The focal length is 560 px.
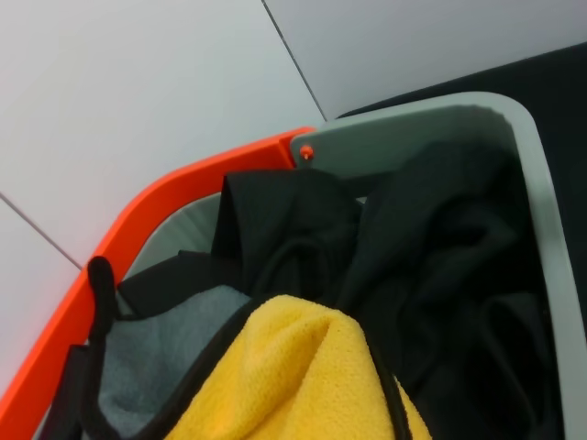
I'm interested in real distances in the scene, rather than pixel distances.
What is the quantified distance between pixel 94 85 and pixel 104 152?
0.046 m

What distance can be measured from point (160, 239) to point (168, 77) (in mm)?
149

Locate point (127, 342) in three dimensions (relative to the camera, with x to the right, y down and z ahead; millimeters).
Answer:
(-85, 64, 299)

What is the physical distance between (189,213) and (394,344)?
0.605 feet

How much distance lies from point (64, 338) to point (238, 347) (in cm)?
13.6

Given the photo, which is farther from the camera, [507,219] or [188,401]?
[507,219]

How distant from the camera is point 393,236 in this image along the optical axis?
254mm

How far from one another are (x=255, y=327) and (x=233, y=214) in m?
0.101

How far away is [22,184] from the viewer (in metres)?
0.323

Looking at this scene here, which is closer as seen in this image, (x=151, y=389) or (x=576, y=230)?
(x=151, y=389)

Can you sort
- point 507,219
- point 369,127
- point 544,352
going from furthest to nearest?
point 369,127, point 507,219, point 544,352

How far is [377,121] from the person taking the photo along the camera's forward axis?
11.94 inches

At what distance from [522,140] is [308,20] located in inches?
16.54

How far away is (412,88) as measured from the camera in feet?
2.148

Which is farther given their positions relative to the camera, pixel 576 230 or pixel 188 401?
pixel 576 230

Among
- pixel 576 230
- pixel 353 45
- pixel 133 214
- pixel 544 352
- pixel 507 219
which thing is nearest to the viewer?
pixel 544 352

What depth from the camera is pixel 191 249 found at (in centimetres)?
38.5

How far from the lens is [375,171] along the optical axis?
1.057ft

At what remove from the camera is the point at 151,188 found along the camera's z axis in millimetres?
365

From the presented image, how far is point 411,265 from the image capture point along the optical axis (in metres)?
0.254

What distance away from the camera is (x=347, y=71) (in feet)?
2.129

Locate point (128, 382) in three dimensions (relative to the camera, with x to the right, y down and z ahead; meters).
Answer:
(-0.073, 0.074, 0.259)

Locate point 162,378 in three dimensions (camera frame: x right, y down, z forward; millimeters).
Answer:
(-60, 75, 272)
